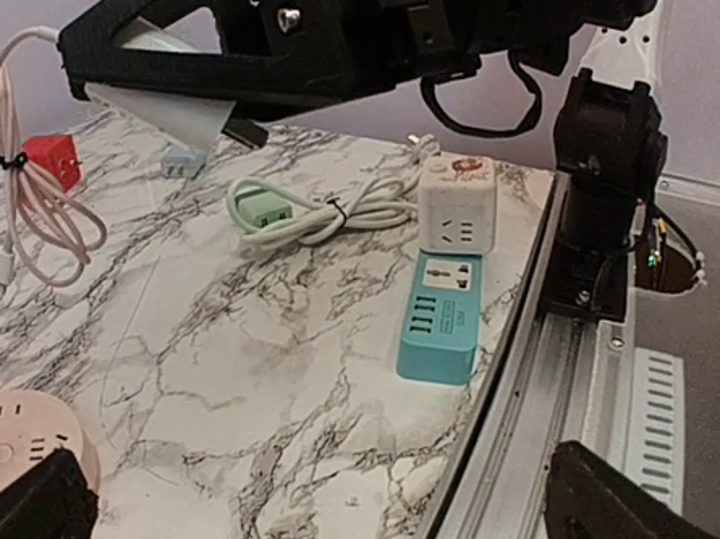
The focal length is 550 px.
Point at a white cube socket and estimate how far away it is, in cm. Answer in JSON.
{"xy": [457, 193], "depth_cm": 37.2}
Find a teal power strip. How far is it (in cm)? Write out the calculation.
Pixel: (442, 314)
Edges: (407, 312), (479, 323)
Size in the image = √((479 − 407)² + (323 − 312)²) = 73 px
Real size ≈ 4.7 cm
Distance from the camera = focal length × real size ÷ size in the image = 550 × 4.7 ÷ 73 = 35.4 cm
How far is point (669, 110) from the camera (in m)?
0.529
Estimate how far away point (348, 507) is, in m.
0.253
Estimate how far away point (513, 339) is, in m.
0.357
